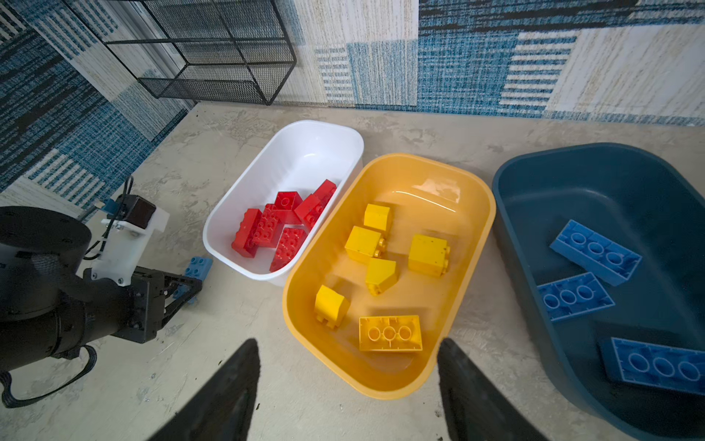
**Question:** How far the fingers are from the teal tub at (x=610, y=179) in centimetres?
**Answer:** 37.5 cm

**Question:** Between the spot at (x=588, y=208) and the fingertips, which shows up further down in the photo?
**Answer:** the fingertips

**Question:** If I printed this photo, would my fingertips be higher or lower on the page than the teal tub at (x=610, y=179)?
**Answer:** lower

